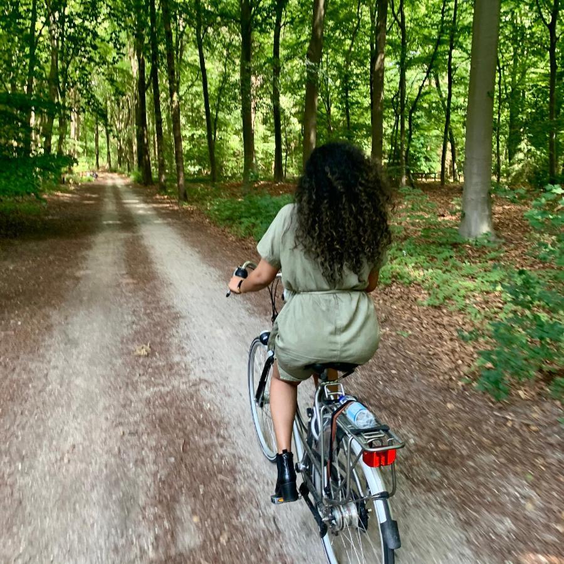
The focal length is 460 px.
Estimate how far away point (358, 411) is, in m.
2.08
